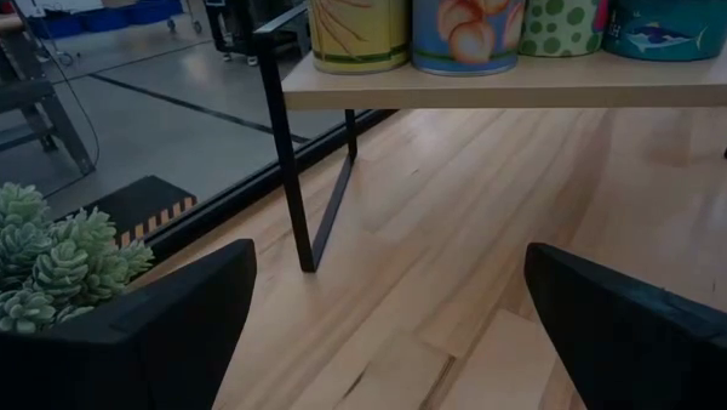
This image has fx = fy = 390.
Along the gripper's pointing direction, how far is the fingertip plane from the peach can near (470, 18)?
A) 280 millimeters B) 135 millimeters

B

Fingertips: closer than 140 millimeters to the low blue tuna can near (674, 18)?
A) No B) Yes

A

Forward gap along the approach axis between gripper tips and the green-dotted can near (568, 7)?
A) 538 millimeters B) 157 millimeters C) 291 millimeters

B

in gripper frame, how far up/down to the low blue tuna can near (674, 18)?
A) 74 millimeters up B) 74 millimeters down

A

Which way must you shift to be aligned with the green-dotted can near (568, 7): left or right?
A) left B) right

B

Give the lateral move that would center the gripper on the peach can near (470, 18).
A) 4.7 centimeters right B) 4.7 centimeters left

A

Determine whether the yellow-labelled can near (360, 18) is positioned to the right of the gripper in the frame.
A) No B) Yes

A

